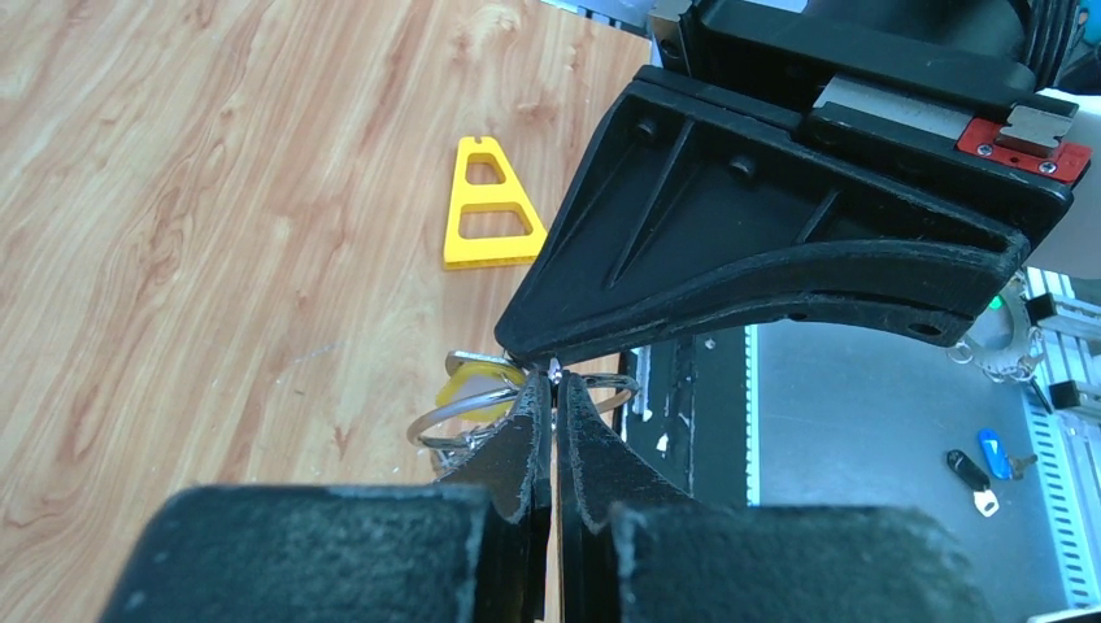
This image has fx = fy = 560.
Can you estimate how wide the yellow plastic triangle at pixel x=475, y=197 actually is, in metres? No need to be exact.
0.07 metres
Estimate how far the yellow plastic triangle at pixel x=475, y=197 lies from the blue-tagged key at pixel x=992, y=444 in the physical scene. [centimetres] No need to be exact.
57 centimetres
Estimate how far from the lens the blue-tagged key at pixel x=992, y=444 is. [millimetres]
568 millimetres
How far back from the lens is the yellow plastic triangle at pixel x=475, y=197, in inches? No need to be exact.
19 inches
